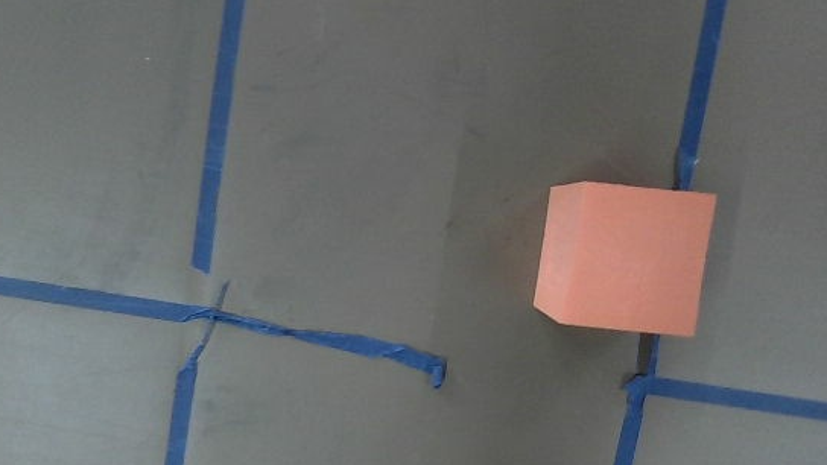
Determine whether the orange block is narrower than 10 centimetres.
yep
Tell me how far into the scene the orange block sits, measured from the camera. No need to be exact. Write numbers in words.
thirty centimetres
